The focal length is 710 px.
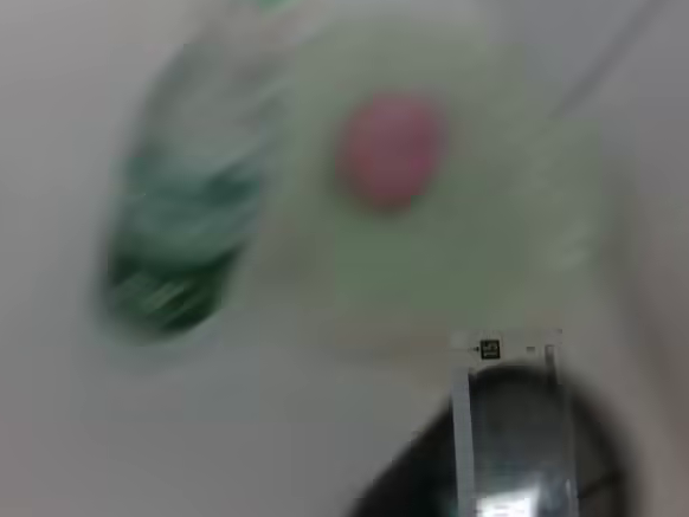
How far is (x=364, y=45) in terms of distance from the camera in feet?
1.444

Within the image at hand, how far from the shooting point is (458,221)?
0.430 m

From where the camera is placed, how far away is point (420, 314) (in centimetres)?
39.1

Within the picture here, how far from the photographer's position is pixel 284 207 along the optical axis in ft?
1.306

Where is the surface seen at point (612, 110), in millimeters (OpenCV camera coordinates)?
(172, -95, 463)

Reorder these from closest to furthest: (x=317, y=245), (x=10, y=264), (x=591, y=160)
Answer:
(x=10, y=264) < (x=317, y=245) < (x=591, y=160)

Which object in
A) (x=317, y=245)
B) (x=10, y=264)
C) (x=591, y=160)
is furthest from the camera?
(x=591, y=160)

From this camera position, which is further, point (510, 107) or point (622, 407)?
point (510, 107)

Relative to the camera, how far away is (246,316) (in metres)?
0.357

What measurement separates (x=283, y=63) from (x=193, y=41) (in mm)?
56

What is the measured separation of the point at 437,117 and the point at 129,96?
18.5 centimetres

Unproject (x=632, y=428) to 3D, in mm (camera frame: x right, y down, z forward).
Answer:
(158, 93, 397)

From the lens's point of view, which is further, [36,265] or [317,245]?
[317,245]

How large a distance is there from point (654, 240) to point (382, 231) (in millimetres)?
188

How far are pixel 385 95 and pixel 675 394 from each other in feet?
0.806

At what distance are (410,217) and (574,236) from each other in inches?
4.35

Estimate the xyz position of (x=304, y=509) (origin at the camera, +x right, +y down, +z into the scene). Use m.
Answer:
(-0.017, 0.111, 0.319)

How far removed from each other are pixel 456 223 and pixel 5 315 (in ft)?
0.811

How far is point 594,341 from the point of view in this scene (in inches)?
16.52

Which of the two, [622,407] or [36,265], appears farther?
[622,407]

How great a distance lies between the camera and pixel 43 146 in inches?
14.57

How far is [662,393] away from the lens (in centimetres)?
41.6

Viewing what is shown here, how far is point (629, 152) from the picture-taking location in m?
0.458
